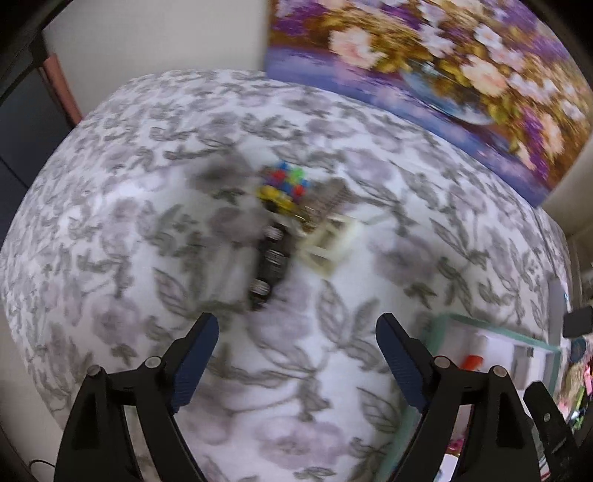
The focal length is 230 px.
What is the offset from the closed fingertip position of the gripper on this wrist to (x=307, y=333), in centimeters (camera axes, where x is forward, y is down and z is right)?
(4.6, 2.8, 1.0)

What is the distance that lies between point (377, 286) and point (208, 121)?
306mm

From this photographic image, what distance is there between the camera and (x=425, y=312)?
0.183m

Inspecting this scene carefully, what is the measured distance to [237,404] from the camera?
0.497 ft

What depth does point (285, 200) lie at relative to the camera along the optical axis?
7.42 inches

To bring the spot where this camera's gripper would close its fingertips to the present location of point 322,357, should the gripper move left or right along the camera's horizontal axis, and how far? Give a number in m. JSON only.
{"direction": "right", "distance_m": 0.022}

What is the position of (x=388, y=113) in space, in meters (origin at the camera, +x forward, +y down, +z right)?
(0.292, -0.227, 0.149)

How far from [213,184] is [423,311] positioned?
0.812 ft

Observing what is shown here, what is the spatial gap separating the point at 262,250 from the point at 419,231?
6.29 inches

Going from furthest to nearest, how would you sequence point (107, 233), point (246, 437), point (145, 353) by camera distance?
point (107, 233)
point (145, 353)
point (246, 437)

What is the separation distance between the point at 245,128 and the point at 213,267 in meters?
0.191

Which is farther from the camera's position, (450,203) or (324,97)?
(324,97)

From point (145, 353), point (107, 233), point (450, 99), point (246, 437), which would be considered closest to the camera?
point (246, 437)

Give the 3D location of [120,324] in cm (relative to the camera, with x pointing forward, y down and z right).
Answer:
(16.7, 6.9, -17.1)

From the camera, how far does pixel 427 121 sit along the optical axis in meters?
0.274

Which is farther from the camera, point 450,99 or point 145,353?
point 450,99

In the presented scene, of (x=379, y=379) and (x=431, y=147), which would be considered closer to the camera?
(x=379, y=379)

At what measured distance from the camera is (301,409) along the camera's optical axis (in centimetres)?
15.2

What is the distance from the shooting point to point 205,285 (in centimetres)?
18.7

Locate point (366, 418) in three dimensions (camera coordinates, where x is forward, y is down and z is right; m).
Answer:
(0.149, 0.138, 0.060)

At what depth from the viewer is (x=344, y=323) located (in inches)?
7.07

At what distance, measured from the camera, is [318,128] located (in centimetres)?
26.5

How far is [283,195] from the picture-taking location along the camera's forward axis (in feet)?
0.617

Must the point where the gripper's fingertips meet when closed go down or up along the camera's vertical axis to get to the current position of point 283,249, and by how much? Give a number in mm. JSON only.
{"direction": "up", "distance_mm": 39}

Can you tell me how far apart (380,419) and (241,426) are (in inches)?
4.63

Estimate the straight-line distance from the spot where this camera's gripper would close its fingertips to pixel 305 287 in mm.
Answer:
61

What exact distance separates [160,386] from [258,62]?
52.2 centimetres
